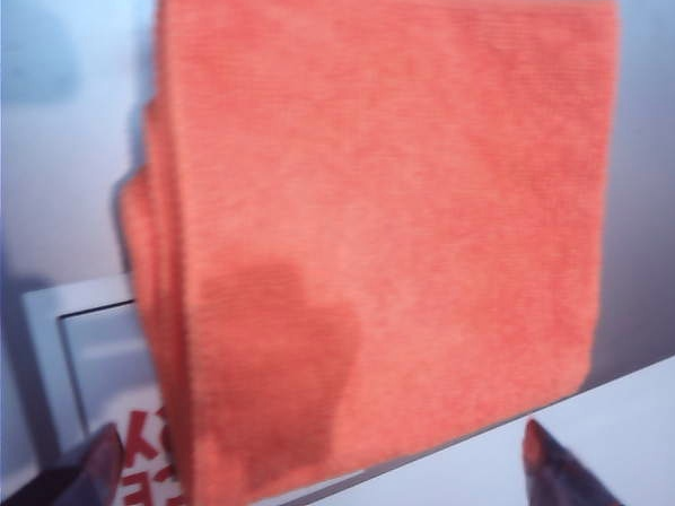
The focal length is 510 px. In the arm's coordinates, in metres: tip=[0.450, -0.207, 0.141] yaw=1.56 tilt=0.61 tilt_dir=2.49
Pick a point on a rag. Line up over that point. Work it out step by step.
Rag: pixel (384, 224)
Spot straight below the gripper: (267, 367)
Offset right in the image: about 0.038 m
Offset up in the image: about 0.040 m
Image right, in the arm's axes = (cos(yaw), sin(yaw)) = (cos(1.56), sin(1.56)) = (0.011, 1.000)
Image up, in the arm's axes = (-sin(yaw), cos(yaw)) = (-1.000, 0.011)
Move = offset right * image right + offset up * image up = 0.038 * (0.011, 1.000) + 0.040 * (-1.000, 0.011) = (-0.040, 0.038) m
Target = tip + move = (0.450, -0.207) + (-0.040, 0.038) = (0.410, -0.169) m
Length of the move = sqrt((-0.040)^2 + 0.038^2) = 0.055 m
Lined up before moving (within 0.02 m)? 0.055 >= 0.02, so no
